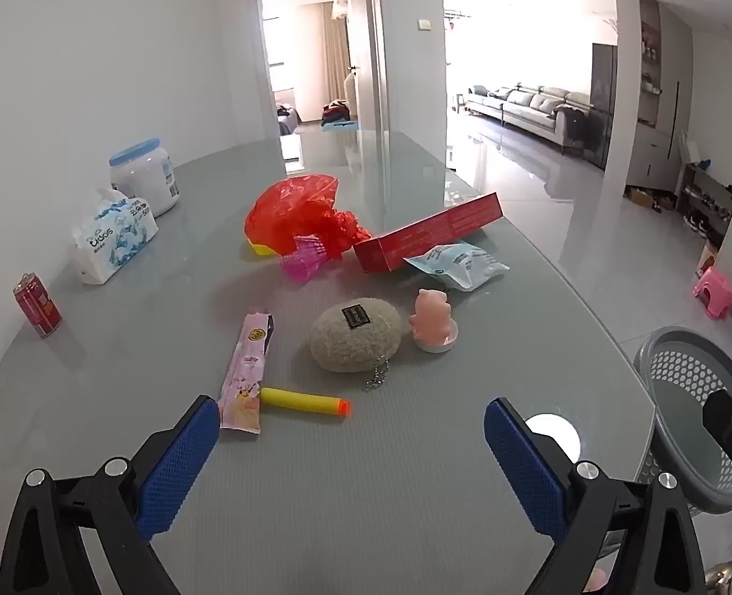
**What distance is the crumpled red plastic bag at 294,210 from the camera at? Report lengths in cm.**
28.1 cm.

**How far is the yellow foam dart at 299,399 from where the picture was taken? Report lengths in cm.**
23.7 cm.

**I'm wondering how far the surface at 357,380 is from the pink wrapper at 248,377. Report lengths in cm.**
8.9 cm.

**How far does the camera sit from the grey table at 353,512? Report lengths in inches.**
7.1 in.

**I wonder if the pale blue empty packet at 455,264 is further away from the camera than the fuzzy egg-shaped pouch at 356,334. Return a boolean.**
True

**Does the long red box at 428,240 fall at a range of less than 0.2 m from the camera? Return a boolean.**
False

